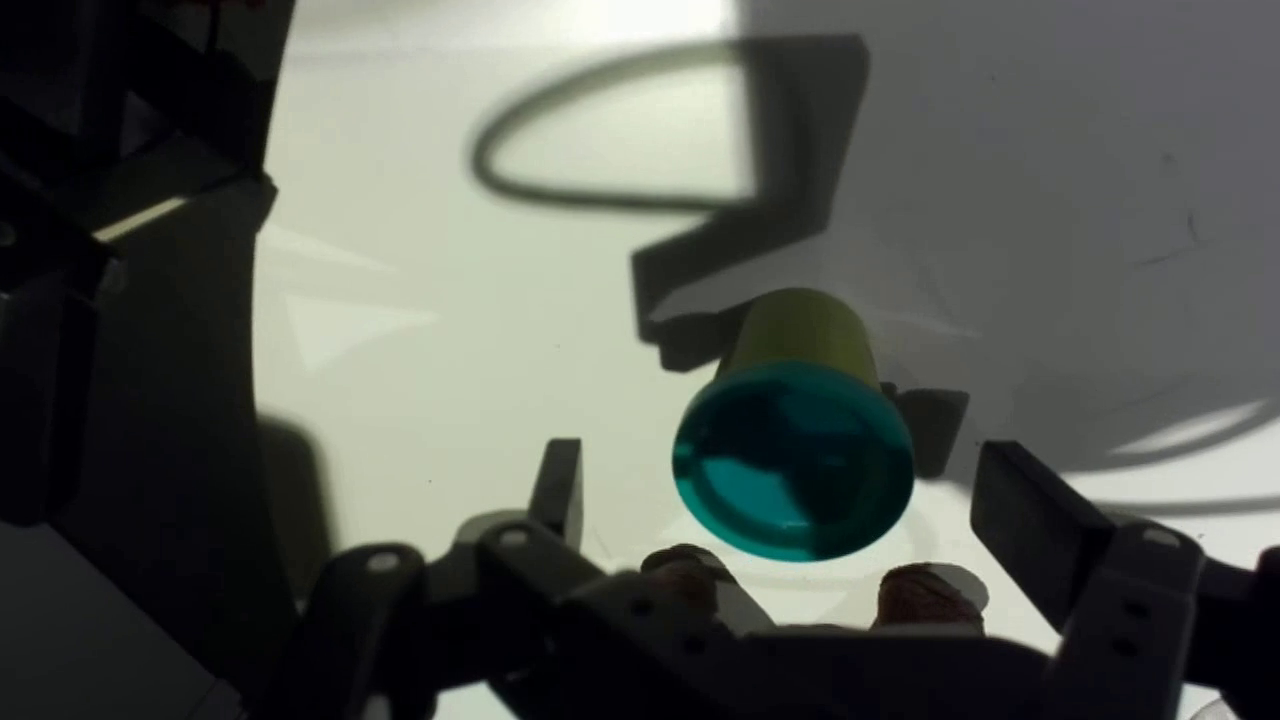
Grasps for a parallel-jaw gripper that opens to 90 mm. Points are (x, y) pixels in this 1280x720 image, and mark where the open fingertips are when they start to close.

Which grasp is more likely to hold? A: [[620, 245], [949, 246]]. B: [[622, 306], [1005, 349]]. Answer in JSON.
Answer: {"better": "B", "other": "slips"}

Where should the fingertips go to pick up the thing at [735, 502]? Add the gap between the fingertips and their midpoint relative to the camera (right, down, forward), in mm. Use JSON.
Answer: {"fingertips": [[654, 387], [949, 413]], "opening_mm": 72, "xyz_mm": [38, 9, 182]}

